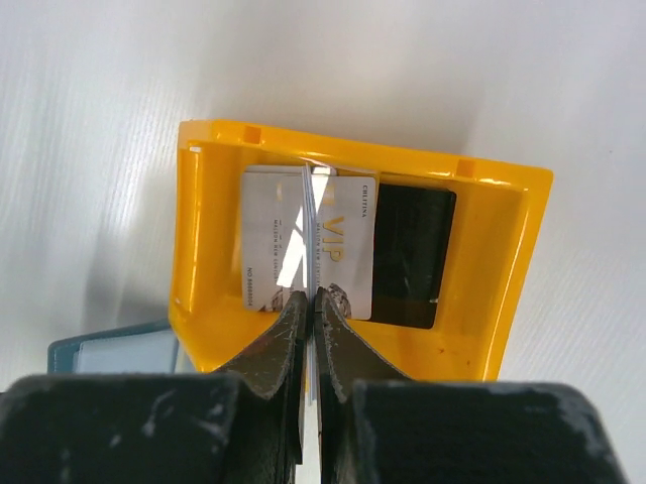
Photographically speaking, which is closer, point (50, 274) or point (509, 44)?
point (509, 44)

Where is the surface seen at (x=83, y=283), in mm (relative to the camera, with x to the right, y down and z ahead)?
(-171, 27, 279)

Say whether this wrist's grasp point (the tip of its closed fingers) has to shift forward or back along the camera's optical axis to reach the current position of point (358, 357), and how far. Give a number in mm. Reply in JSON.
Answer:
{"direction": "back", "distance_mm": 64}

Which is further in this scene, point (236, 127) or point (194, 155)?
point (194, 155)

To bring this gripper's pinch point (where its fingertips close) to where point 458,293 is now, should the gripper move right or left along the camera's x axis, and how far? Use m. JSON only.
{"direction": "right", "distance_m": 0.080}

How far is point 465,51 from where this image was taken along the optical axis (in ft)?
0.72

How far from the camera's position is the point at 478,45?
21.7cm

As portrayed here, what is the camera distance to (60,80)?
9.77 inches

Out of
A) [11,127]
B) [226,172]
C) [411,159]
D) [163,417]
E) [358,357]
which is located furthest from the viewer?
[11,127]

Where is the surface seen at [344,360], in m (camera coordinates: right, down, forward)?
(0.005, 0.024, 0.084)

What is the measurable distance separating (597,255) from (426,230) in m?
0.11

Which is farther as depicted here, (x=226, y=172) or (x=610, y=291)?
(x=610, y=291)

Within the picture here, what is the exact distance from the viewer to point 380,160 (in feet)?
0.50

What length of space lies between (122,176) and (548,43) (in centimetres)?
26.6

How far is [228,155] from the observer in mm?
199

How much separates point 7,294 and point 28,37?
17.9cm

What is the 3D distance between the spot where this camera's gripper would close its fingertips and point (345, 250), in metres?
0.05

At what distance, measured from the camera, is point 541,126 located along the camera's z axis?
0.729 feet

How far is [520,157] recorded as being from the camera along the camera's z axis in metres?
0.23

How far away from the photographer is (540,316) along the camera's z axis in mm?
246

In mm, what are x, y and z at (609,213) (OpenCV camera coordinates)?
(167, -19, 228)

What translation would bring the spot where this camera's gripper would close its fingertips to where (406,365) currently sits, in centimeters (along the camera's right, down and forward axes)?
(4.4, 3.8, 4.3)

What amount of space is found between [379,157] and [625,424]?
0.830 feet

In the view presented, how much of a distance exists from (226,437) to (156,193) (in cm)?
25.3

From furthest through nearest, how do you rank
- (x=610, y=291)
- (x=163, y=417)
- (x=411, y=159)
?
(x=610, y=291) > (x=411, y=159) > (x=163, y=417)

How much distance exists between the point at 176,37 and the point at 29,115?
0.11 metres

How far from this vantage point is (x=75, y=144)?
257mm
